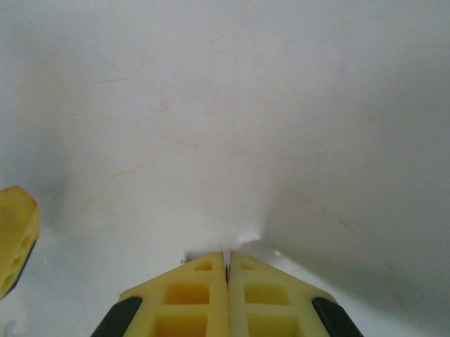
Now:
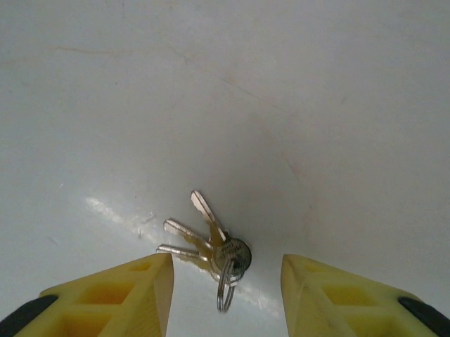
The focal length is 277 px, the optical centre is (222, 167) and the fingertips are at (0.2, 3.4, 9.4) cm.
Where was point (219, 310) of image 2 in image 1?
out of view
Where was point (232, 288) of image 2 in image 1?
out of view
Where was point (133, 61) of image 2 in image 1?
[158, 165]
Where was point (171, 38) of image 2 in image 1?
[175, 134]
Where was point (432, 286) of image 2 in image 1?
out of view
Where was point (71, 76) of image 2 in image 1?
[127, 193]
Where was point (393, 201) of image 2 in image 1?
out of view
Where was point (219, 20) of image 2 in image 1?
[204, 98]
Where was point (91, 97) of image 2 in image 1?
[144, 205]
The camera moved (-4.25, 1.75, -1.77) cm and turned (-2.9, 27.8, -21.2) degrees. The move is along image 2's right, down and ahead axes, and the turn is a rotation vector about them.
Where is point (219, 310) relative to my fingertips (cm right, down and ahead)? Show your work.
In image 1: out of view, so can't triangulate
Depth by eye: about 12.3 cm
Right of the camera = (x - centre x) * depth / focal length = (219 - 222) * 12.3 / 277 = -0.1 cm
Down from the camera = (y - centre y) * depth / focal length = (310 - 167) * 12.3 / 277 = 6.3 cm
From the fingertips = (right, down, depth) - fingertips = (-0.1, 6.3, 12.3) - (0.2, 3.4, 9.4) = (-0.3, 2.9, 2.9) cm
Between the fingers? no
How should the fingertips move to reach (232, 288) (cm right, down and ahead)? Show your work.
In image 1: out of view, so can't triangulate
Depth by eye: about 12.2 cm
Right of the camera = (x - centre x) * depth / focal length = (232 - 222) * 12.2 / 277 = 0.4 cm
Down from the camera = (y - centre y) * depth / focal length = (288 - 167) * 12.2 / 277 = 5.3 cm
From the fingertips = (right, down, depth) - fingertips = (0.4, 5.3, 12.2) - (0.2, 3.4, 9.4) = (0.2, 1.9, 2.8) cm
Between the fingers? no
